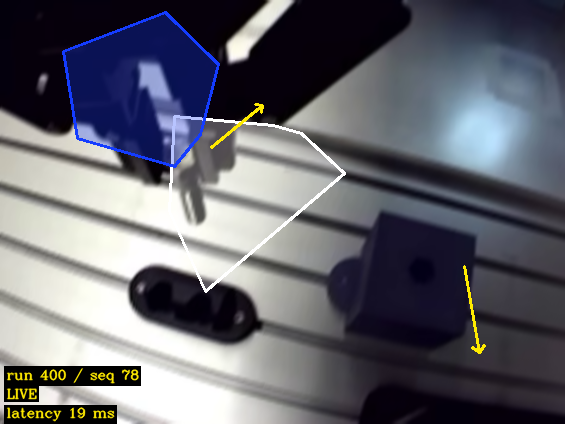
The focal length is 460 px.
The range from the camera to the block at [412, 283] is 29.6 cm.
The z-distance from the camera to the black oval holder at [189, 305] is 33.9 cm.
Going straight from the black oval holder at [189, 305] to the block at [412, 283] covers 16.5 cm.
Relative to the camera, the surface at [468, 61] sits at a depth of 46.9 cm.
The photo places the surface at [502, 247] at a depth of 38.5 cm.
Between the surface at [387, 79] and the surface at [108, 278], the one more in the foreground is the surface at [108, 278].
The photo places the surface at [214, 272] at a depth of 36.8 cm.
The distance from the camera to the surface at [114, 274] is 36.5 cm.
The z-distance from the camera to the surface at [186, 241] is 38.5 cm.
